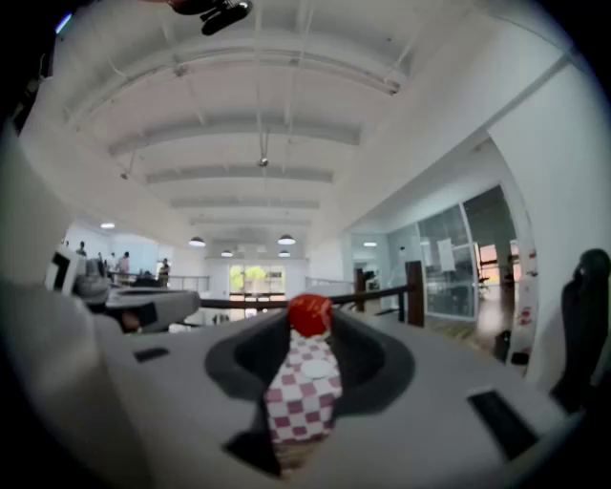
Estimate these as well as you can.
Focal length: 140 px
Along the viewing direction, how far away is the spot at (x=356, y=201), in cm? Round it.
263 cm
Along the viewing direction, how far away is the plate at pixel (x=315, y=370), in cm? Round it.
57 cm
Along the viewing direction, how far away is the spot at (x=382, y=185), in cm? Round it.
188 cm
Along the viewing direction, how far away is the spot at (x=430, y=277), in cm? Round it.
282 cm
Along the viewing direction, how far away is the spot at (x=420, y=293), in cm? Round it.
135 cm
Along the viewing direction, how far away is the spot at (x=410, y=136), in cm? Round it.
127 cm
